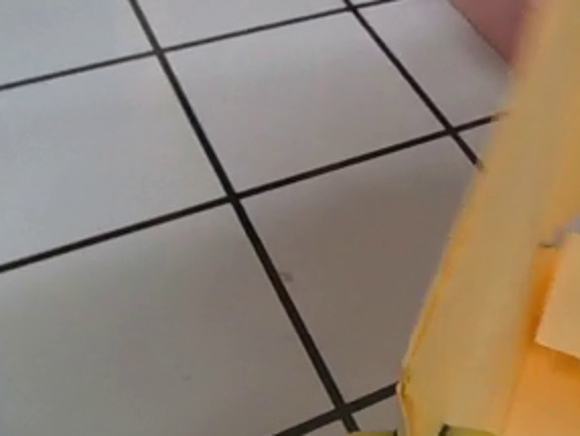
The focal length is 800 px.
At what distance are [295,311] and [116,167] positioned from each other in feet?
0.33

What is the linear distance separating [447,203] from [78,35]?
19.3 cm

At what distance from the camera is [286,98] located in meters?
0.36

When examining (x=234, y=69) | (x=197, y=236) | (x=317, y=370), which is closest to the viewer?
(x=317, y=370)

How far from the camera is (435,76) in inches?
14.51

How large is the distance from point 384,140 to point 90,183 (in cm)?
11.9

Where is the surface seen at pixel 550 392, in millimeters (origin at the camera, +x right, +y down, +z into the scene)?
(83, 56, 251)

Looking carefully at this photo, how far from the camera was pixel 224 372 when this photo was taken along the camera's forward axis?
0.882 ft

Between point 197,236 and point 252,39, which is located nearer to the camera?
point 197,236

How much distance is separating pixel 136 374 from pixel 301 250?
0.238ft

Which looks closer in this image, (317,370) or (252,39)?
(317,370)

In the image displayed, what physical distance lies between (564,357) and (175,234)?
147mm

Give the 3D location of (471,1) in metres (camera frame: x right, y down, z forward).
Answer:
(0.090, -0.108, 0.388)

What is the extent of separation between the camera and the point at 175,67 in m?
0.37

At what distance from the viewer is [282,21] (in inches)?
15.63

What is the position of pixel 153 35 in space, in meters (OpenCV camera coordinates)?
(-0.064, -0.087, 0.389)

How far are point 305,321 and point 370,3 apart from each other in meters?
0.20

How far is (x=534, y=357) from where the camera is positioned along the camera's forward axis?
0.26m

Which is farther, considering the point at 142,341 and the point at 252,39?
the point at 252,39

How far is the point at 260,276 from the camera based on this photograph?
29.4 centimetres

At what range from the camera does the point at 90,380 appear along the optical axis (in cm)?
26.9

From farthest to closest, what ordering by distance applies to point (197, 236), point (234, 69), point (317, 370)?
point (234, 69)
point (197, 236)
point (317, 370)

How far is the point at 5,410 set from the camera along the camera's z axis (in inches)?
10.31
